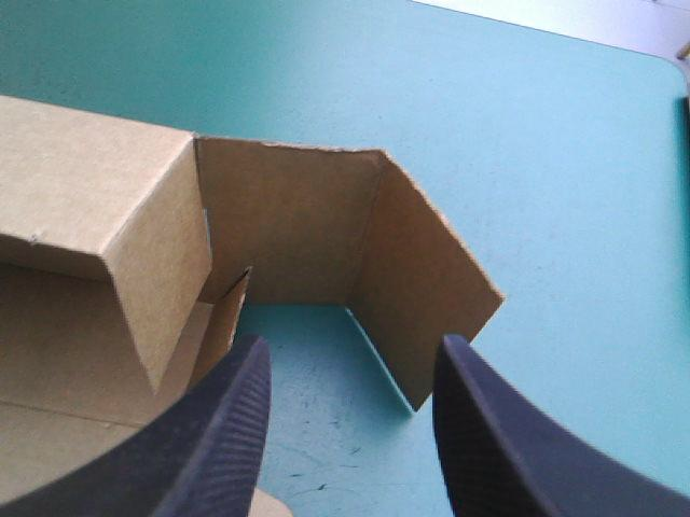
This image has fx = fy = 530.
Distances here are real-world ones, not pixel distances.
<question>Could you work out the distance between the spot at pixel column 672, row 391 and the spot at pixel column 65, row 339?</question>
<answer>Approx. 47.0 cm</answer>
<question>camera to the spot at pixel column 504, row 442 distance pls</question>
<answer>Approx. 7.8 cm</answer>
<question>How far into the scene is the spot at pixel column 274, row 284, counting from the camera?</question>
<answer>Approx. 40.3 cm</answer>
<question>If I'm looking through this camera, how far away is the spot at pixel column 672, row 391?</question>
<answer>Approx. 43.4 cm</answer>
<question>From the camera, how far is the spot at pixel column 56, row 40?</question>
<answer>Approx. 54.5 cm</answer>
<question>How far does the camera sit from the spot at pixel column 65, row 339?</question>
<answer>Approx. 38.6 cm</answer>
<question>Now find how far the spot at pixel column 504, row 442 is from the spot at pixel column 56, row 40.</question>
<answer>Approx. 60.7 cm</answer>
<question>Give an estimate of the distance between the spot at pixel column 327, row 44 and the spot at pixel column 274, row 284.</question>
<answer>Approx. 32.5 cm</answer>
